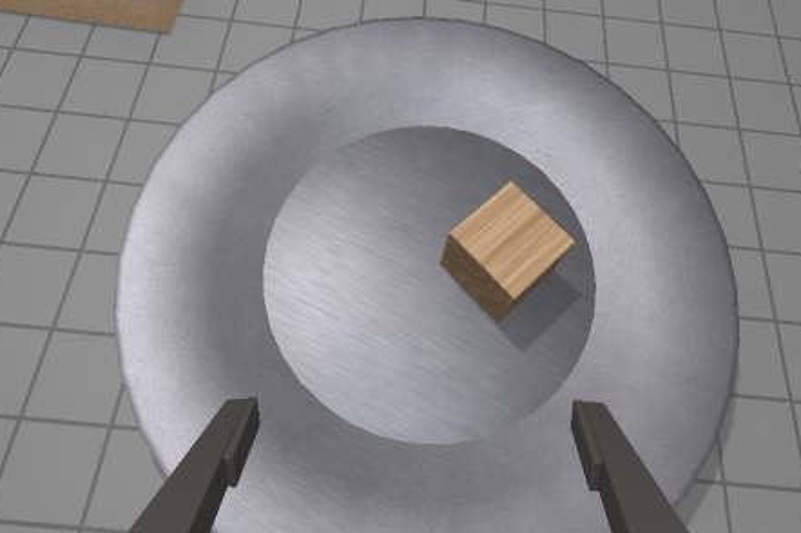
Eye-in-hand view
<question>how far do I still have to push forward to be even with the cube located at (504, 251)
Answer in millimetres.</question>
<answer>98</answer>
<question>How far must the end effector move forward until its tips are level with the plate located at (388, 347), in millimetres?</question>
<answer>98</answer>
<question>I'm teleoperating. How do I nudge the gripper in its own frame to get to the point at (522, 60), in millimetres?</question>
<answer>52 to the right; 62 up; 202 forward</answer>
